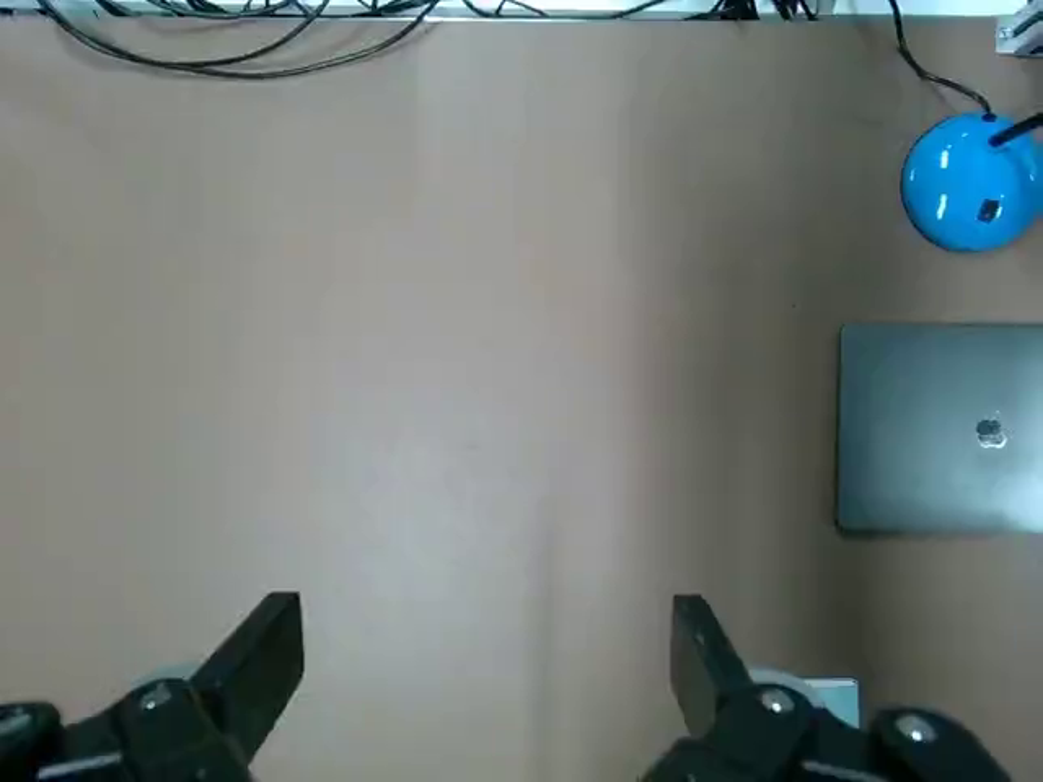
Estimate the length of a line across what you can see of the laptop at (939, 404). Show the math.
Real size ≈ 21.7 cm
Edge pixels: (939, 325), (939, 531)
Apparent size = 531 - 325 = 206 px
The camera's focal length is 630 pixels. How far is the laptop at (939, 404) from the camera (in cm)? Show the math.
Depth = focal length · real size / apparent size = 630 · 21.7 / 206 = 66.4 cm
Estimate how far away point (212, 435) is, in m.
0.686
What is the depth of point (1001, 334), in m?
0.652
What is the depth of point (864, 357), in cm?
65.7
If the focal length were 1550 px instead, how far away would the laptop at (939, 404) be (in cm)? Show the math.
Depth = focal length · real size / apparent size = 1550 · 21.7 / 206 = 163.3 cm
